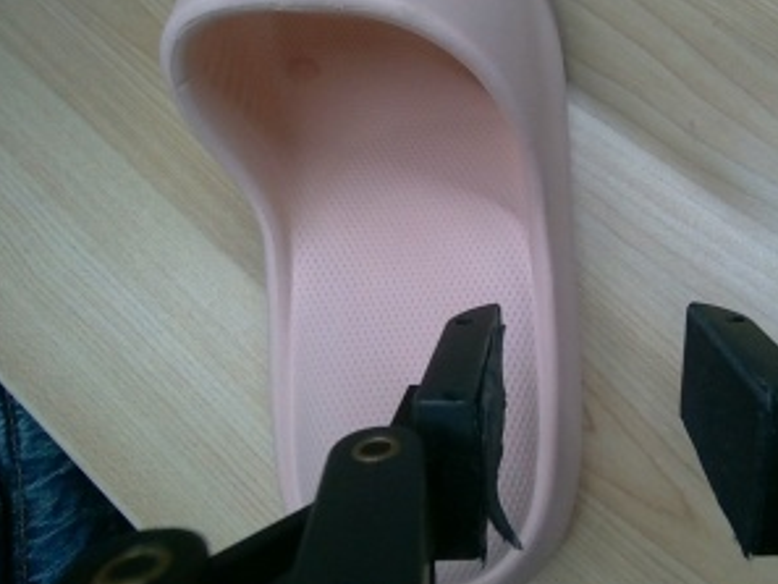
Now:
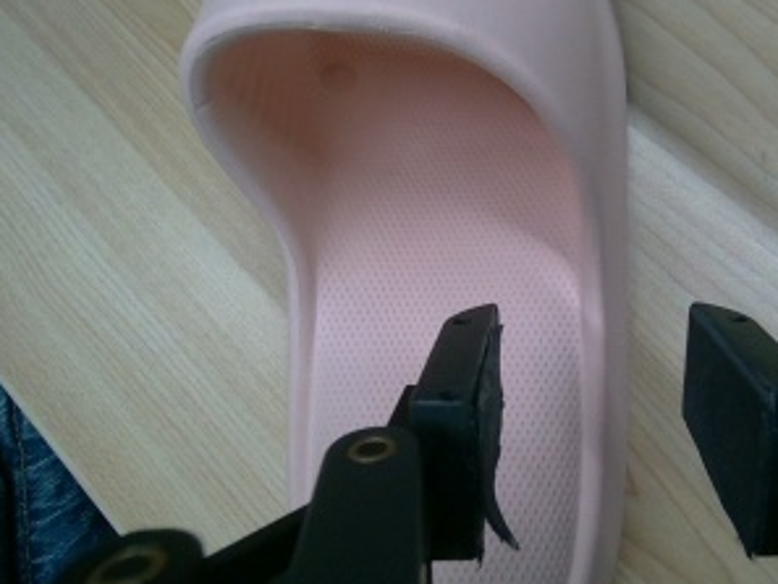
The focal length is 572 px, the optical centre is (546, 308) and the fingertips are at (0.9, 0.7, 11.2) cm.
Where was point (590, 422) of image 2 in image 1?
[545, 378]
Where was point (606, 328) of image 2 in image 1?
[554, 277]
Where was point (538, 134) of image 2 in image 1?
[485, 110]
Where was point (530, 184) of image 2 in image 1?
[481, 156]
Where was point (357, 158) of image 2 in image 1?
[323, 139]
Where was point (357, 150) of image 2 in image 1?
[323, 132]
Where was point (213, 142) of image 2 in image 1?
[193, 118]
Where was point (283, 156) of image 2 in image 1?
[256, 134]
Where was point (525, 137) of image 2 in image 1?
[473, 113]
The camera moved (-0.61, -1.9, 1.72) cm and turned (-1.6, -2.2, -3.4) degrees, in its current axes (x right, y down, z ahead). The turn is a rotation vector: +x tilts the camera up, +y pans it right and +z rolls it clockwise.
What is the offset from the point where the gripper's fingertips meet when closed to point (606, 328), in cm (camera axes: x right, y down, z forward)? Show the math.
Match in image 1: (554, 277)
Lens distortion: small
Without the rotation = (554, 277) rotated by (1.6, 2.2, 3.4) degrees = (578, 262)
Shift in y = 262 - 328 = -66 px
Pixels from centre = 262 - 308 = -46 px
Depth = (focal length · move down - pixels from centre · move ahead) / shift = (572 · (-1.9) - (-46) · 1.72) / (-66) = (-1086.8 - (-79.12)) / (-66) = -1007.68 / (-66) = 15.3 cm
Right of the camera = (x - centre x) · depth / focal length = (606 - 546) · 15.3 / 572 = 1.6 cm
Down from the camera = (y - centre y) · depth / focal length = (328 - 308) · 15.3 / 572 = 0.5 cm
Offset = (right, down, depth) - fingertips = (1.6, 0.5, 15.3) - (0.9, 0.7, 11.2) = (0.7, -0.2, 4.1) cm
If I closed now, would that point be between the fingertips? no
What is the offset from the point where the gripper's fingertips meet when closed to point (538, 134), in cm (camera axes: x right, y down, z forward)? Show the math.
Match in image 1: (485, 110)
Lens distortion: small
Without the rotation = (485, 110) rotated by (1.6, 2.2, 3.4) degrees = (519, 90)
Shift in y = 90 - 134 = -44 px
Pixels from centre = 90 - 308 = -218 px
Depth = (focal length · move down - pixels from centre · move ahead) / shift = (572 · (-1.9) - (-218) · 1.72) / (-44) = (-1086.8 - (-374.96)) / (-44) = -711.84 / (-44) = 16.2 cm
Right of the camera = (x - centre x) · depth / focal length = (538 - 546) · 16.2 / 572 = -0.2 cm
Down from the camera = (y - centre y) · depth / focal length = (134 - 308) · 16.2 / 572 = -4.9 cm
Offset = (right, down, depth) - fingertips = (-0.2, -4.9, 16.2) - (0.9, 0.7, 11.2) = (-1.1, -5.6, 5.0) cm
If I closed now, would that point be between the fingertips? no
